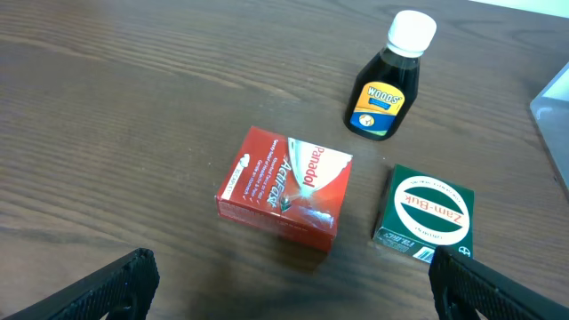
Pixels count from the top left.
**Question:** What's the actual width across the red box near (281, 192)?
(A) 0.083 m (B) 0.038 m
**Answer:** (A)

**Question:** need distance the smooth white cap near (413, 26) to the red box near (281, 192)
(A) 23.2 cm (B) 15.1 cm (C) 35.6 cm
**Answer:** (B)

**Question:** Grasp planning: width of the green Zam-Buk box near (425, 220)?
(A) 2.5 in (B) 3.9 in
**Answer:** (A)

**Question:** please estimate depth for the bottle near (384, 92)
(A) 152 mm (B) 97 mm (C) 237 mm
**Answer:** (C)

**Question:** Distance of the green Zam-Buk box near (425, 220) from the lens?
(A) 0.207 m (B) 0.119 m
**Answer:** (A)

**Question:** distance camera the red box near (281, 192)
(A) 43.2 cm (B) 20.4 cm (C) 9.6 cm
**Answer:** (B)

